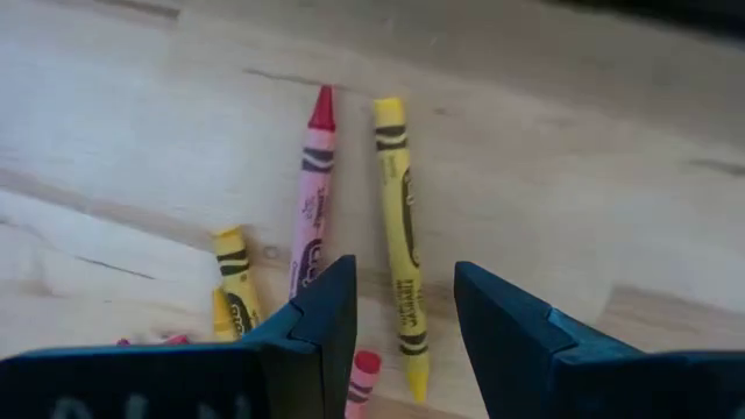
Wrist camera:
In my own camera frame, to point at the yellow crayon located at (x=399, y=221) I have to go up.
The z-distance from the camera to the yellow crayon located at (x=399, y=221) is eleven centimetres.
